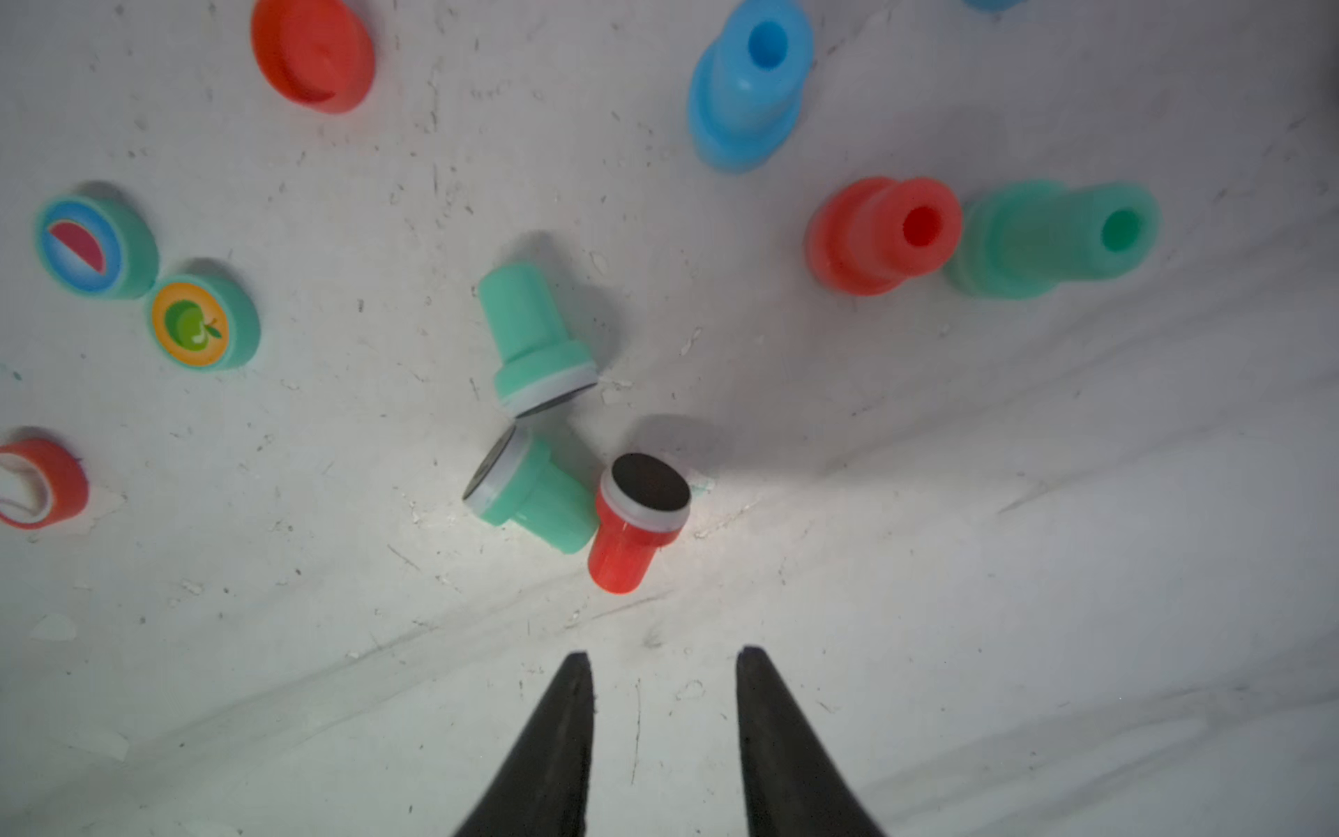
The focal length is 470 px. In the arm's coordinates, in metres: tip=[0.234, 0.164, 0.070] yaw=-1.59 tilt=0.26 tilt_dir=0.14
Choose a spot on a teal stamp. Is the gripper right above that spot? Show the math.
Teal stamp: at (533, 492)
Spot straight below the gripper: (672, 537)
Error right in the image: about -0.037 m
Error up in the image: about 0.022 m
Image right, in the arm's axes = (cos(yaw), sin(yaw)) = (cos(-1.59), sin(-1.59)) = (-0.019, -1.000)
Image up, in the arm's axes = (-sin(yaw), cos(yaw)) = (1.000, -0.019)
Move = error right * image right + error up * image up = -0.037 * (-0.019, -1.000) + 0.022 * (1.000, -0.019) = (0.023, 0.037) m
New position = tip + move = (0.234, 0.164) + (0.023, 0.037) = (0.257, 0.201) m
Length of the move = sqrt(0.023^2 + 0.037^2) = 0.044 m
Lined up (within 0.02 m)? 0.044 >= 0.02, so no
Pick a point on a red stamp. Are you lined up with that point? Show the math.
Red stamp: at (634, 521)
Spot straight below the gripper: (672, 537)
Error right in the image: about -0.009 m
Error up in the image: about 0.017 m
Image right, in the arm's axes = (cos(yaw), sin(yaw)) = (cos(-1.59), sin(-1.59)) = (-0.019, -1.000)
Image up, in the arm's axes = (-sin(yaw), cos(yaw)) = (1.000, -0.019)
Move = error right * image right + error up * image up = -0.009 * (-0.019, -1.000) + 0.017 * (1.000, -0.019) = (0.017, 0.009) m
New position = tip + move = (0.234, 0.164) + (0.017, 0.009) = (0.251, 0.173) m
Length of the move = sqrt(0.017^2 + 0.009^2) = 0.019 m
Lined up (within 0.02 m)? 0.019 < 0.02, so yes
